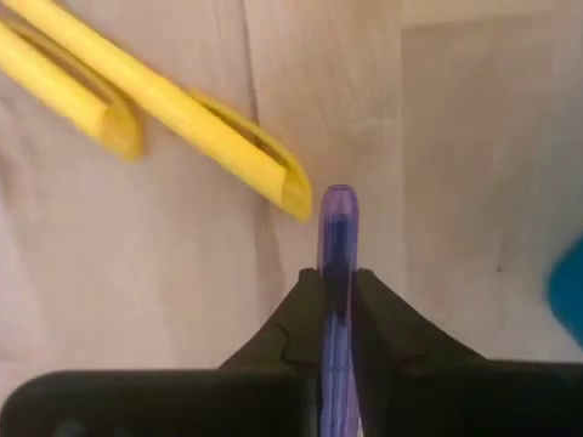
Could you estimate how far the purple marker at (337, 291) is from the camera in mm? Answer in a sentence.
It's 101 mm away.

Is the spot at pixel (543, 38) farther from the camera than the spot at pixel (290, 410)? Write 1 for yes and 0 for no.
1

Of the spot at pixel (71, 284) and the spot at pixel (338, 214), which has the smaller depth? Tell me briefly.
The spot at pixel (338, 214), I think.

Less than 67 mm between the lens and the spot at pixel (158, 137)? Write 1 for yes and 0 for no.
0

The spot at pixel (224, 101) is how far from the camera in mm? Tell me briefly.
Somewhere near 128 mm.

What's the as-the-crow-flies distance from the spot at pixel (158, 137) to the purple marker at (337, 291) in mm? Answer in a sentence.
They're about 78 mm apart.

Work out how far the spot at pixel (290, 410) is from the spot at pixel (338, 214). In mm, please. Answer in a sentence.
They're about 91 mm apart.

